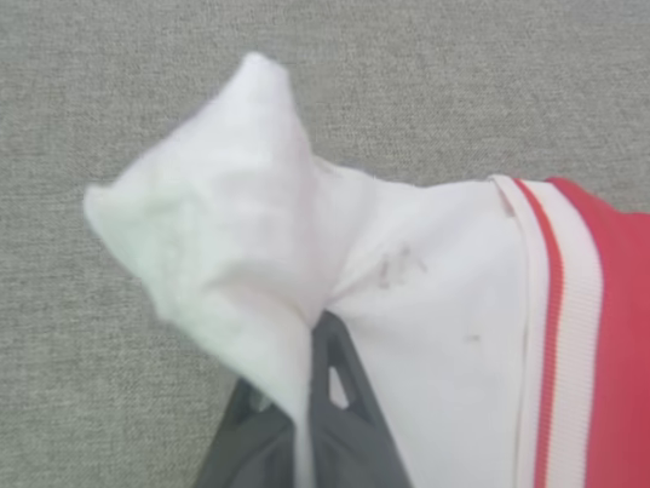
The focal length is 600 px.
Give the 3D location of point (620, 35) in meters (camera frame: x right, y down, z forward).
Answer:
(0.123, -0.087, 0.251)

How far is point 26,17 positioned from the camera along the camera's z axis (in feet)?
0.75

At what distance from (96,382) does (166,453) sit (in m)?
0.03

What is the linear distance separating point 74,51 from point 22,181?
2.32 inches

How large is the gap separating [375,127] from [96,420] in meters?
0.13

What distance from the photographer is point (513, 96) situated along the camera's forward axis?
22.4 centimetres

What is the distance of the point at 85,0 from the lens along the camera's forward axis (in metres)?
0.23

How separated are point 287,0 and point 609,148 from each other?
0.447 feet

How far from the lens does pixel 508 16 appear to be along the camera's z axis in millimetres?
251

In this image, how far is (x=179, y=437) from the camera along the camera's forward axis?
0.15 metres

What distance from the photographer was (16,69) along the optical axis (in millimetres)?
211

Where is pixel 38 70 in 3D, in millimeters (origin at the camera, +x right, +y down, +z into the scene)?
(-101, -61, 212)

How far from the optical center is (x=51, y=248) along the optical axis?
17.5 cm

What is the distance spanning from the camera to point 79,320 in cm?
16.4

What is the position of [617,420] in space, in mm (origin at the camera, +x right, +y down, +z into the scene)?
(80, 48, 158)

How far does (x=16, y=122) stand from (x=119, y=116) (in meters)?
0.03

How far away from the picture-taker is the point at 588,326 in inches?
6.63
